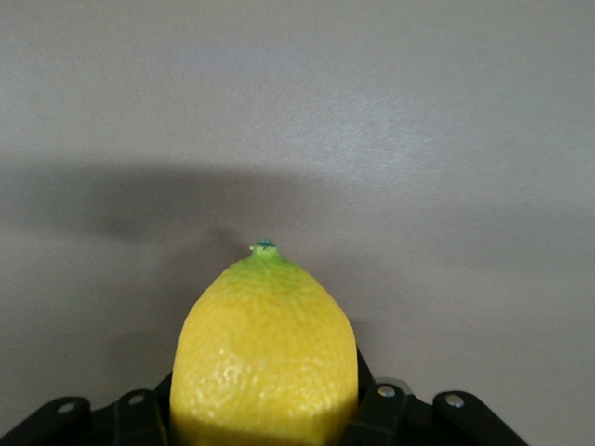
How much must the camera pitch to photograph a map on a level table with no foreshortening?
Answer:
10 degrees
